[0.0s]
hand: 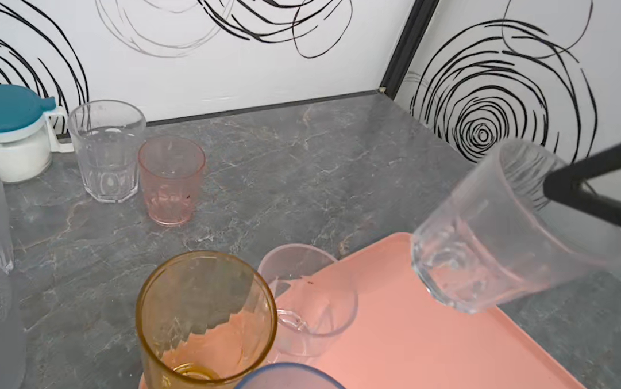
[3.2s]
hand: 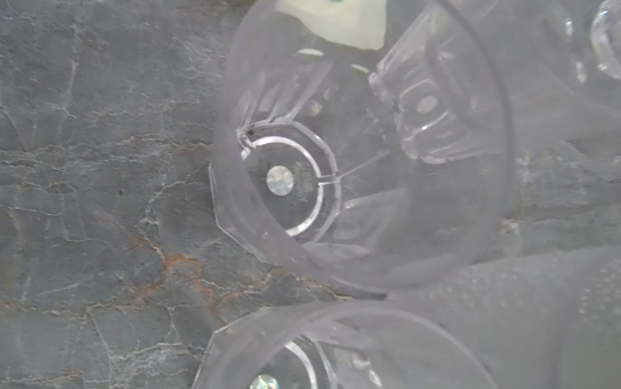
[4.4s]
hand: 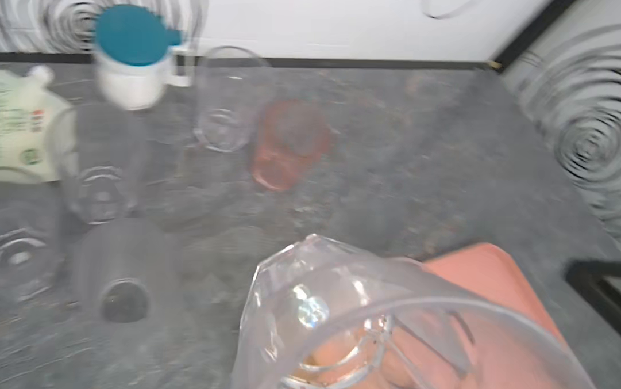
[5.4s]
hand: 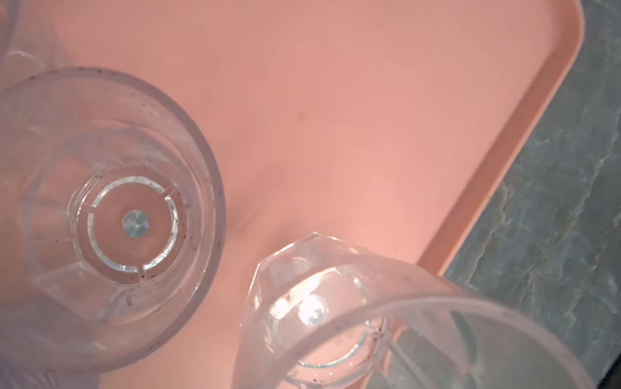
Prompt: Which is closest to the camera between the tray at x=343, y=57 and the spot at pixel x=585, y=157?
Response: Between the tray at x=343, y=57 and the spot at pixel x=585, y=157, the one closer to the camera is the tray at x=343, y=57.

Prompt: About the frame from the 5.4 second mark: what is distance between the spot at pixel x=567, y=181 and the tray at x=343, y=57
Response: The actual distance between the spot at pixel x=567, y=181 and the tray at x=343, y=57 is close to 15.1cm.

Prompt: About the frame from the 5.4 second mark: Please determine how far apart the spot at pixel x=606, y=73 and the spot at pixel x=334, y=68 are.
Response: Measured in 3D, the distance from the spot at pixel x=606, y=73 to the spot at pixel x=334, y=68 is 17.3cm.

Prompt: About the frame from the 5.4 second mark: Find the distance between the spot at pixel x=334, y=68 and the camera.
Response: The spot at pixel x=334, y=68 sits 22.6cm from the camera.

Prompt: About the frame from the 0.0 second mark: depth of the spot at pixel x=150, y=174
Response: The camera sees the spot at pixel x=150, y=174 at a depth of 37.7cm.

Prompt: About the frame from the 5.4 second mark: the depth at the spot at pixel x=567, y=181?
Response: The distance from the camera to the spot at pixel x=567, y=181 is 26.4cm.

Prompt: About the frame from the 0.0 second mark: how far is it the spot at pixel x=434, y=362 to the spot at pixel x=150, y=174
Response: Taking depth into account, the spot at pixel x=434, y=362 and the spot at pixel x=150, y=174 are 33.6cm apart.

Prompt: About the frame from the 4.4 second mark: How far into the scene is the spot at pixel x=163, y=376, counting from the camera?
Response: Relative to the camera, the spot at pixel x=163, y=376 sits at a depth of 32.2cm.

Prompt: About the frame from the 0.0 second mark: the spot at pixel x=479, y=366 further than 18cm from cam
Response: Yes.

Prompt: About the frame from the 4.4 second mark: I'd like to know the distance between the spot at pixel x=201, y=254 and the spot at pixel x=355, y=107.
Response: From the spot at pixel x=201, y=254 to the spot at pixel x=355, y=107 it is 33.2cm.

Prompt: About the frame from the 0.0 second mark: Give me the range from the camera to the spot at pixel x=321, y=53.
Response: The camera is separated from the spot at pixel x=321, y=53 by 73.4cm.

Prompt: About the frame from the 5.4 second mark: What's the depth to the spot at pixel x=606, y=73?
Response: The distance between the lens and the spot at pixel x=606, y=73 is 27.9cm.

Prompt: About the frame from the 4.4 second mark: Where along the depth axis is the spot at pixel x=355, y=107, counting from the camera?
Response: The distance between the lens and the spot at pixel x=355, y=107 is 60.7cm.

